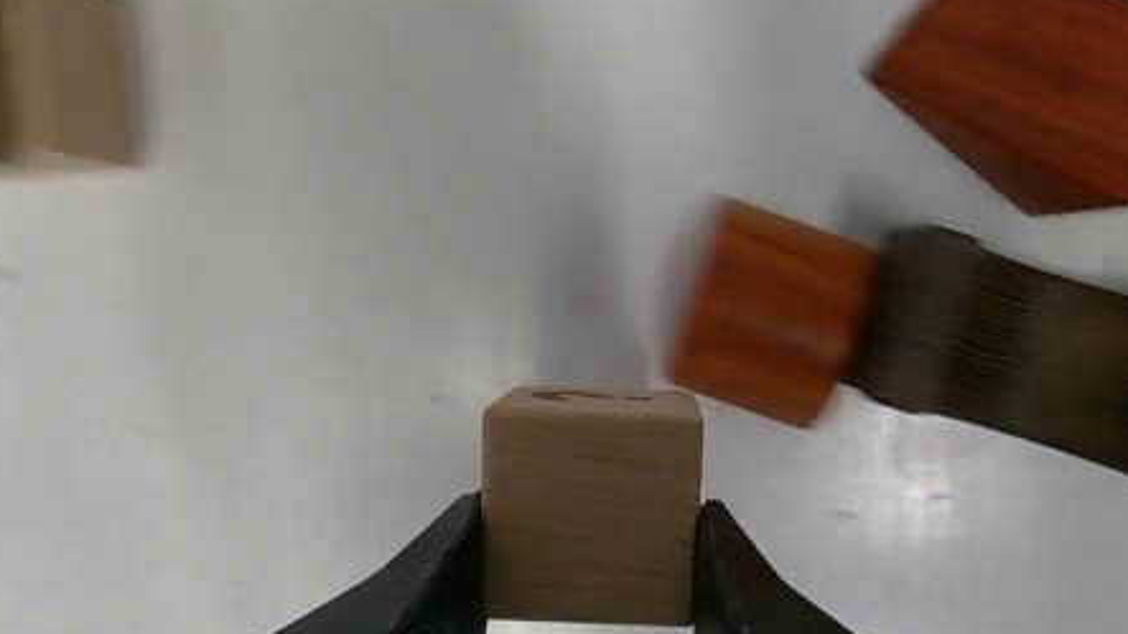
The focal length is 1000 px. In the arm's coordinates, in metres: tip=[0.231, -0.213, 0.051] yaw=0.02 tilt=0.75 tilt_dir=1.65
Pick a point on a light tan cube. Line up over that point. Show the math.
Light tan cube: at (592, 479)
Going straight down, the gripper lands at: (590, 522)
Error right in the image ≈ 0.001 m
Error up in the image ≈ 0.010 m
Image right, in the arm's axes = (cos(yaw), sin(yaw)) = (cos(0.02), sin(0.02)) = (1.000, 0.020)
Image up, in the arm's axes = (-sin(yaw), cos(yaw)) = (-0.020, 1.000)
Move = error right × image right + error up × image up = 0.001 × (1.000, 0.020) + 0.010 × (-0.020, 1.000) = (0.001, 0.010) m
Goal = tip + move = (0.231, -0.213) + (0.001, 0.010) = (0.232, -0.203) m
Length of the move = √(0.001² + 0.010²) = 0.010 m
Lined up already (within 0.02 m)? 0.010 < 0.02, so yes
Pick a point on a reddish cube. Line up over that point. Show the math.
Reddish cube: at (775, 311)
Going straight down, the gripper lands at: (590, 522)
Error right in the image ≈ 0.029 m
Error up in the image ≈ 0.030 m
Image right, in the arm's axes = (cos(yaw), sin(yaw)) = (cos(0.02), sin(0.02)) = (1.000, 0.020)
Image up, in the arm's axes = (-sin(yaw), cos(yaw)) = (-0.020, 1.000)
Move = error right × image right + error up × image up = 0.029 × (1.000, 0.020) + 0.030 × (-0.020, 1.000) = (0.028, 0.031) m
Goal = tip + move = (0.231, -0.213) + (0.028, 0.031) = (0.259, -0.182) m
Length of the move = √(0.028² + 0.031²) = 0.042 m
Lined up already (within 0.02 m)? 0.042 ≥ 0.02, so no
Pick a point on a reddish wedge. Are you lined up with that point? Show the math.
Reddish wedge: at (1063, 75)
Going straight down, the gripper lands at: (590, 522)
Error right in the image ≈ 0.072 m
Error up in the image ≈ 0.069 m
Image right, in the arm's axes = (cos(yaw), sin(yaw)) = (cos(0.02), sin(0.02)) = (1.000, 0.020)
Image up, in the arm's axes = (-sin(yaw), cos(yaw)) = (-0.020, 1.000)
Move = error right × image right + error up × image up = 0.072 × (1.000, 0.020) + 0.069 × (-0.020, 1.000) = (0.071, 0.070) m
Goal = tip + move = (0.231, -0.213) + (0.071, 0.070) = (0.302, -0.143) m
Length of the move = √(0.071² + 0.070²) = 0.100 m
Lined up (within 0.02 m)? 0.100 ≥ 0.02, so no
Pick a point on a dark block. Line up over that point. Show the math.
Dark block: at (1068, 393)
Going straight down, the gripper lands at: (590, 522)
Error right in the image ≈ 0.078 m
Error up in the image ≈ 0.017 m
Image right, in the arm's axes = (cos(yaw), sin(yaw)) = (cos(0.02), sin(0.02)) = (1.000, 0.020)
Image up, in the arm's axes = (-sin(yaw), cos(yaw)) = (-0.020, 1.000)
Move = error right × image right + error up × image up = 0.078 × (1.000, 0.020) + 0.017 × (-0.020, 1.000) = (0.078, 0.019) m
Goal = tip + move = (0.231, -0.213) + (0.078, 0.019) = (0.309, -0.194) m
Length of the move = √(0.078² + 0.019²) = 0.080 m
Lined up already (within 0.02 m)? 0.080 ≥ 0.02, so no
